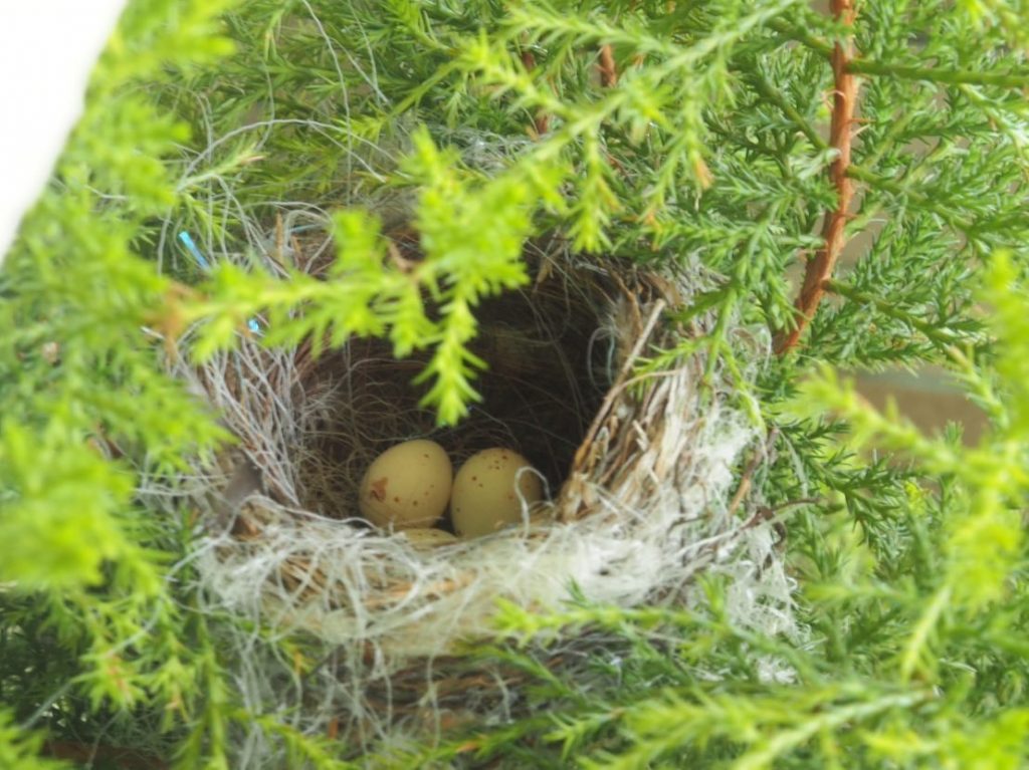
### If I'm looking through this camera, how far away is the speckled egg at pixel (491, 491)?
34 centimetres

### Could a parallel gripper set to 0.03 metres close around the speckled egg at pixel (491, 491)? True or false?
true

